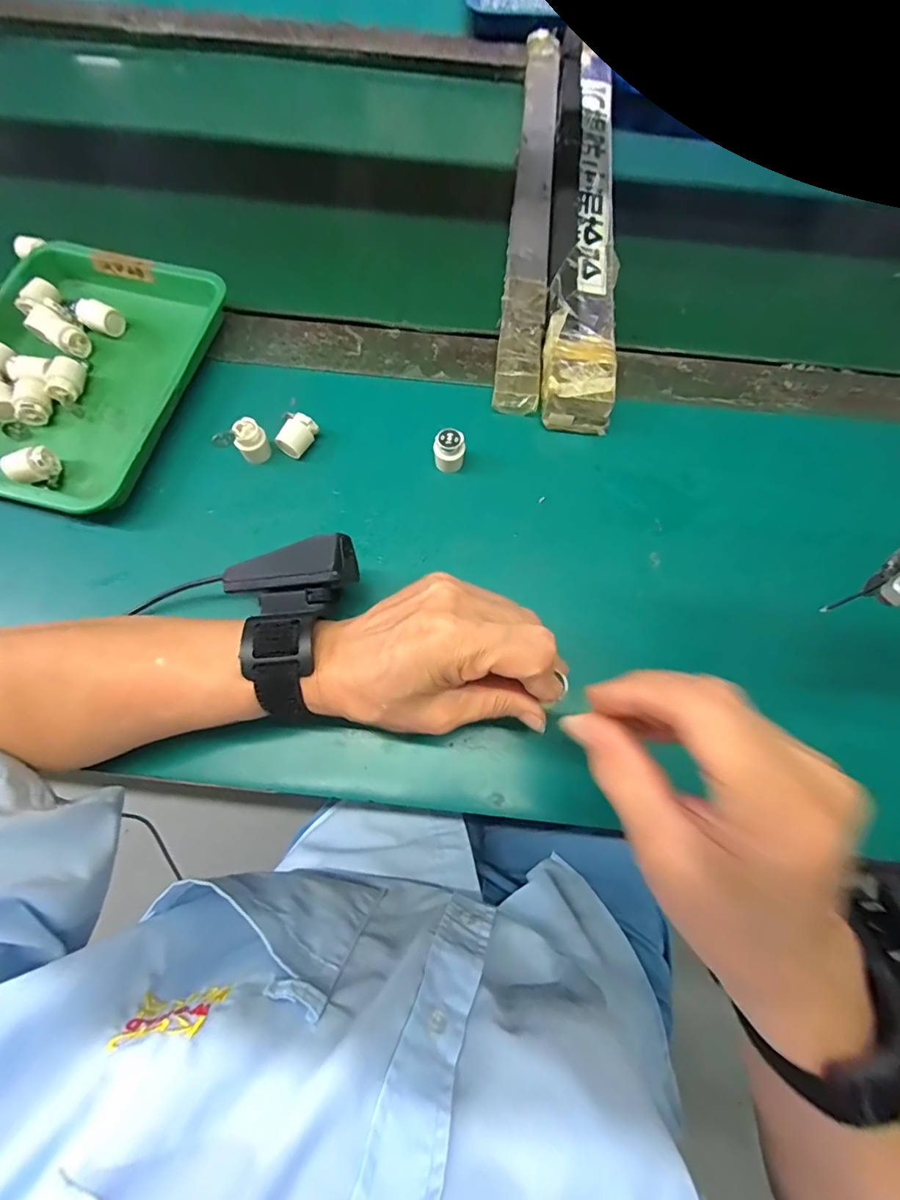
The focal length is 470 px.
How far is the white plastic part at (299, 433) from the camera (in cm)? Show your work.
Endpoints: (308, 416), (285, 455)
Real size ≈ 3.2 cm
Size in pixels = √((308 − 285)² + (455 − 416)²) = 45 px
Depth = focal length × real size / size in pixels = 470 × 3.2 / 45 = 33.4 cm
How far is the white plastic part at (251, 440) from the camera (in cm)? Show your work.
Endpoints: (236, 421), (267, 460)
Real size ≈ 3.5 cm
Size in pixels = √((267 − 236)² + (460 − 421)²) = 50 px
Depth = focal length × real size / size in pixels = 470 × 3.5 / 50 = 32.9 cm
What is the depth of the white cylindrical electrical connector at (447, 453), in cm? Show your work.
Endpoints: (449, 428), (449, 473)
Real size ≈ 3.2 cm
Size in pixels = 473 − 428 = 45 px
Depth = focal length × real size / size in pixels = 470 × 3.2 / 45 = 33.4 cm
